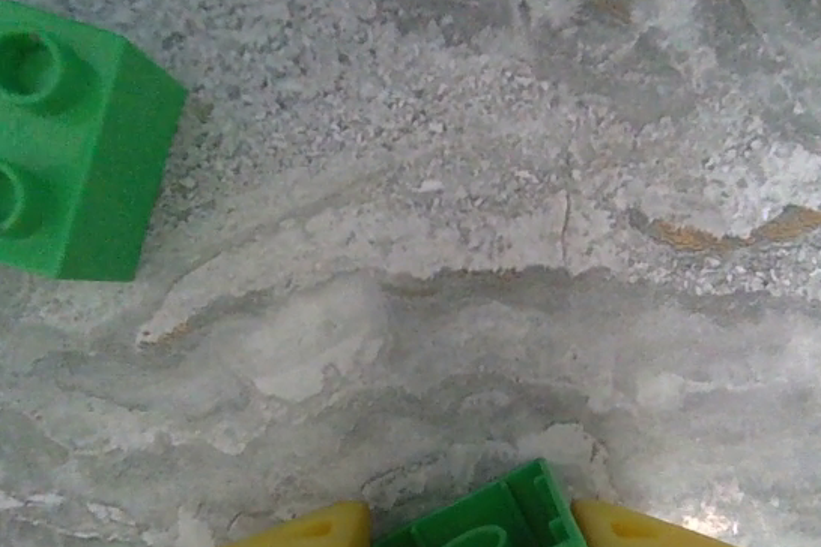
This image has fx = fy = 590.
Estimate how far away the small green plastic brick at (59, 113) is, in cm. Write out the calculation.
Actual span ≈ 3.1 cm
Opposite edges: (19, 266), (84, 24)
Span in pixels = √((84 - 19)² + (266 - 24)²) = 251 px
Depth = focal length × actual span / span in pixels = 590 × 3.1 / 251 = 7.3 cm
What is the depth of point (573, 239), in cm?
9.6
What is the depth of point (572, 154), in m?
0.10
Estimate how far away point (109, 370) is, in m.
0.09
